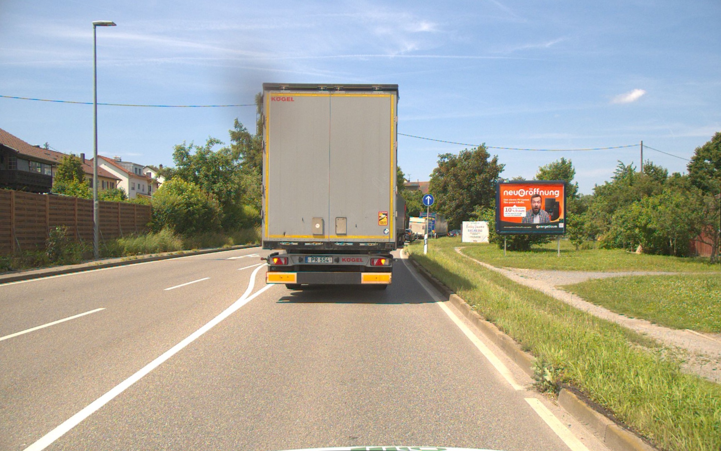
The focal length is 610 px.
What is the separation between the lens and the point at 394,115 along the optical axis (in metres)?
11.4

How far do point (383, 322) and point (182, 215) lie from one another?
73.5 feet

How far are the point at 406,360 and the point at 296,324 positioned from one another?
2.77 m

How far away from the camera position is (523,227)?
33.6m

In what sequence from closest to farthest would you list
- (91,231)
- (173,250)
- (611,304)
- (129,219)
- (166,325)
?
(166,325) → (611,304) → (91,231) → (129,219) → (173,250)

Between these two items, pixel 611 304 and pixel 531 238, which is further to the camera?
pixel 531 238

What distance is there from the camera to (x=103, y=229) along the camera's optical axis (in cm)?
2318

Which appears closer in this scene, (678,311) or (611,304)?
(678,311)

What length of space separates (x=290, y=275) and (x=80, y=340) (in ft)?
14.0

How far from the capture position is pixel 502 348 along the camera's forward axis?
24.5 feet

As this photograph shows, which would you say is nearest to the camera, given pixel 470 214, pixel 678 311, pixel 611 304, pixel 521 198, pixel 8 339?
pixel 8 339

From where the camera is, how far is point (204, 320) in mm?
9454

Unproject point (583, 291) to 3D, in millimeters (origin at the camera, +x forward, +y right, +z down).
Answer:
(17226, 6162, 1872)

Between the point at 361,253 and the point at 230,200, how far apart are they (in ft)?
81.0

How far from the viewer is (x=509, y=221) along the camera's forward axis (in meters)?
33.5

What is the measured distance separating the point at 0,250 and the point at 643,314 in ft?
53.7

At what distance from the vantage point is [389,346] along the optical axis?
24.8 feet

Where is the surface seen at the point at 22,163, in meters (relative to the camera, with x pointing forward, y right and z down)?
(46.76, -26.54, -4.28)

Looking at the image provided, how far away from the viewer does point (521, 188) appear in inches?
1320

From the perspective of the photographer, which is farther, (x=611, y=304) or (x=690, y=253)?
(x=690, y=253)

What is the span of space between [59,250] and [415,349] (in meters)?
15.3

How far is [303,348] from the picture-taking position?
24.4 feet

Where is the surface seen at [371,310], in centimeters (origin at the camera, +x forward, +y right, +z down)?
(1087, 9, 152)
